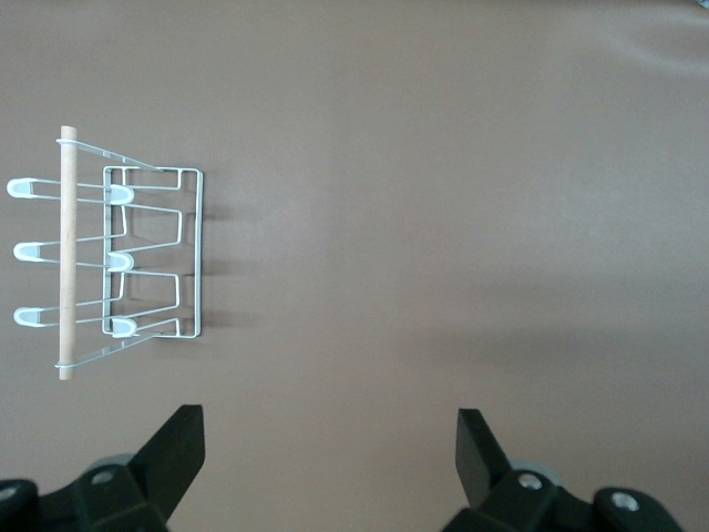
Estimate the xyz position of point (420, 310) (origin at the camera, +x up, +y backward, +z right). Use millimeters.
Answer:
(-54, -578, 84)

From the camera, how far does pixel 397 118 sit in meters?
0.57

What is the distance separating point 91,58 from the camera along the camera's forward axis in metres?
0.58

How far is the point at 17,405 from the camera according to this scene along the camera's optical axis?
1.991 ft

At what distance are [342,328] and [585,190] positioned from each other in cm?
37.0

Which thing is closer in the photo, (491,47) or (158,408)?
(491,47)

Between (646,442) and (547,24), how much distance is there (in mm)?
571

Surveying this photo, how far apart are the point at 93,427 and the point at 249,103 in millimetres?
503

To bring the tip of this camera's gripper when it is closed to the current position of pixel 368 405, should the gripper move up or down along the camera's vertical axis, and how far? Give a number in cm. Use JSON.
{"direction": "down", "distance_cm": 12.1}

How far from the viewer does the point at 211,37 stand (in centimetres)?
57.2

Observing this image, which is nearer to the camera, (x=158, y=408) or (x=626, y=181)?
(x=626, y=181)

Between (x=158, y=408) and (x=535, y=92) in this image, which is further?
(x=158, y=408)

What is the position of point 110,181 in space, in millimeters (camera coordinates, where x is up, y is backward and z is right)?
(123, -584, -340)

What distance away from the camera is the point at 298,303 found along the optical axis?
23.00 inches

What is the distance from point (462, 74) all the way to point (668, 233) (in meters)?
0.34

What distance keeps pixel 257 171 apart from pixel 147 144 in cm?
15.6

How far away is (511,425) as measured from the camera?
581 mm

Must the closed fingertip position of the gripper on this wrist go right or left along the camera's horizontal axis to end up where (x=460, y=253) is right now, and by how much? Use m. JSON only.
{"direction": "right", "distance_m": 0.147}

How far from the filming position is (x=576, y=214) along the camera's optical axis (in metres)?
0.56

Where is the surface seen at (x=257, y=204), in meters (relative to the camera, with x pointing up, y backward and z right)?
(0.090, -0.580, -0.136)

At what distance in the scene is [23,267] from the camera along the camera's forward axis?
0.60m

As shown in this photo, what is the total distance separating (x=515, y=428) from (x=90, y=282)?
0.62 m

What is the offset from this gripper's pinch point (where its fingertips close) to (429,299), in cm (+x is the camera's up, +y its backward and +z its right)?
(2.3, -41.3, 10.6)

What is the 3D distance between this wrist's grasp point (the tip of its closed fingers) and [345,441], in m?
0.46

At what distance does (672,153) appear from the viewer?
21.88 inches
